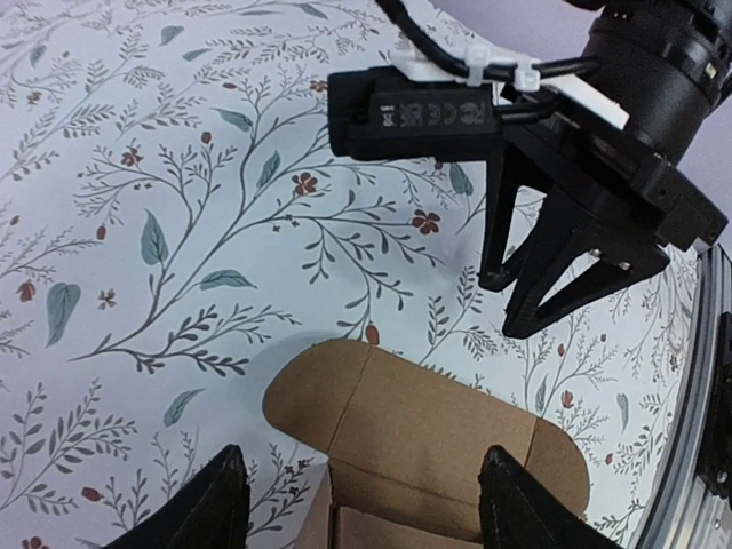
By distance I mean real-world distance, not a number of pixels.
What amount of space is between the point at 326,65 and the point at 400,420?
0.250 m

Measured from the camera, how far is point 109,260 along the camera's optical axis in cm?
16.9

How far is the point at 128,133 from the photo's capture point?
0.659 feet

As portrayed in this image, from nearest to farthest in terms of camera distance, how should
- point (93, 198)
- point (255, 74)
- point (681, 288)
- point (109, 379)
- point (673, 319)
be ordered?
point (109, 379) → point (93, 198) → point (255, 74) → point (673, 319) → point (681, 288)

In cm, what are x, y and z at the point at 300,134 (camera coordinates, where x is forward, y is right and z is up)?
(23.4, -3.9, 8.4)

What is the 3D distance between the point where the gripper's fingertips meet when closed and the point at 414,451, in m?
0.088

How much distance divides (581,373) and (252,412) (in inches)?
7.88

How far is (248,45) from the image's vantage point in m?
0.260

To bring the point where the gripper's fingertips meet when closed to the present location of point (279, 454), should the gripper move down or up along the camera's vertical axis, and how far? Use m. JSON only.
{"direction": "down", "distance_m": 0.030}

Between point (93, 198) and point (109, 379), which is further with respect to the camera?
point (93, 198)

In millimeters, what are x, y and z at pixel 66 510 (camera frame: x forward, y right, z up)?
(116, -132, -109)

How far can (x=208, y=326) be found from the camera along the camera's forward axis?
0.172m

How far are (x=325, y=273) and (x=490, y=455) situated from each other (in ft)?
0.430

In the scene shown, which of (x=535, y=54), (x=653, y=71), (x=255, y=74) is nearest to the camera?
(x=653, y=71)

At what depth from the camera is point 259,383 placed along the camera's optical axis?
6.63 inches

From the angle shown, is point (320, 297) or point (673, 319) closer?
point (320, 297)

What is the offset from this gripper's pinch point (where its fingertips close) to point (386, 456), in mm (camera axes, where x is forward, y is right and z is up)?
(74, 10, -35)

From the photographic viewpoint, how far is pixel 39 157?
17.7 centimetres

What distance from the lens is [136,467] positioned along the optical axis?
0.446ft

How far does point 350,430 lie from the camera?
168 millimetres

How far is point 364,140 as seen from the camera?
0.340 ft

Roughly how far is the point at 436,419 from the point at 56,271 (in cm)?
20.7

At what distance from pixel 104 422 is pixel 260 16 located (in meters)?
0.319

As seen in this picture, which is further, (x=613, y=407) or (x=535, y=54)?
(x=535, y=54)

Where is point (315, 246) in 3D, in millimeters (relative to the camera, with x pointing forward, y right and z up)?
(205, -25, 11)

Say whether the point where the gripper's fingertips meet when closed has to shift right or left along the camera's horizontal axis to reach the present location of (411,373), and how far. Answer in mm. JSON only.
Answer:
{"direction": "right", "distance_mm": 23}

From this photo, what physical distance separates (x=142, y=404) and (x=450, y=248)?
7.31 inches
